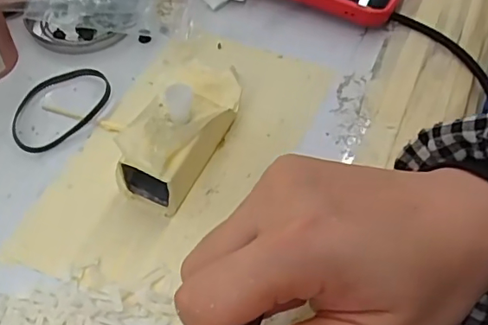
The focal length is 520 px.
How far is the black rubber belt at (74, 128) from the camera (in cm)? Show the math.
Edge pixels: (14, 140), (104, 76)
Real size ~ 6.9 cm
Size in pixels = sqrt((104 - 14)**2 + (140 - 76)**2) = 110 px
Depth = focal length * real size / size in pixels = 520 * 6.9 / 110 = 32.6 cm
